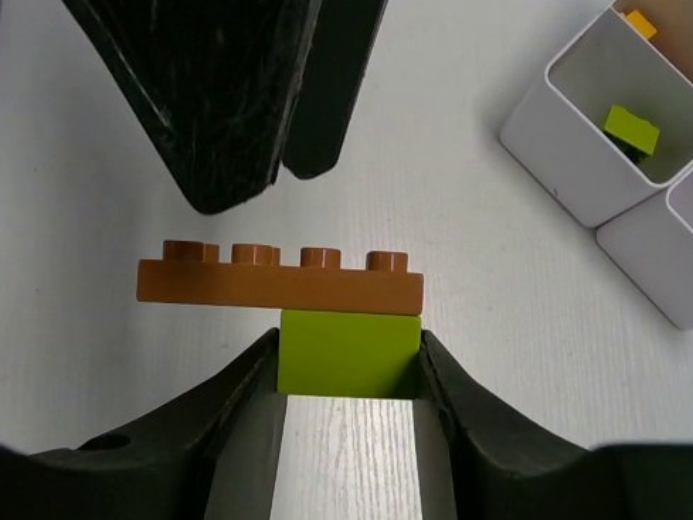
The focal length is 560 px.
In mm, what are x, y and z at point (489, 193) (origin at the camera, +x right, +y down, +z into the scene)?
(94, -43, 360)

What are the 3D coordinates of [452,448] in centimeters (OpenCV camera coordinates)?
(1.6, 2.8, 8.0)

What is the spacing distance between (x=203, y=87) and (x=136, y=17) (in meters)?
0.012

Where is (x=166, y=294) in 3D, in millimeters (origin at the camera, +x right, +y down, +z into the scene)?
(-40, 8, 126)

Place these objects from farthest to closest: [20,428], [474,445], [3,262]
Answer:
1. [3,262]
2. [20,428]
3. [474,445]

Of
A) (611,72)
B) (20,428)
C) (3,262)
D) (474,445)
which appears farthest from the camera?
(611,72)

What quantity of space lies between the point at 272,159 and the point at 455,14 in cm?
35.6

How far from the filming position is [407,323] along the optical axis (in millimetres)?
124

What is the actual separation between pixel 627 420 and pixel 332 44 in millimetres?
300

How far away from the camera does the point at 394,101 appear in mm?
369

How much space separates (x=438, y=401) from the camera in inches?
3.79

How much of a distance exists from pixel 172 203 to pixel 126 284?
0.174 feet

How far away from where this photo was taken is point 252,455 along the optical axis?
101mm

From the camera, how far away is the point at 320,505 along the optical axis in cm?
29.3

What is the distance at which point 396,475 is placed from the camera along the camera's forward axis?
30.3cm

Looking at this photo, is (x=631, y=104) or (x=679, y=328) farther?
(x=679, y=328)

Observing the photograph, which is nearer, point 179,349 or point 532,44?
point 179,349

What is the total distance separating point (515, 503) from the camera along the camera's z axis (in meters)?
0.048

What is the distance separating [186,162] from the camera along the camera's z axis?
0.292 ft

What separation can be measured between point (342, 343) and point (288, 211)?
8.66 inches

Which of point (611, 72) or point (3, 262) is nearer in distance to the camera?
point (3, 262)

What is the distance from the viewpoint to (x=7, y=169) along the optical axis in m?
0.318
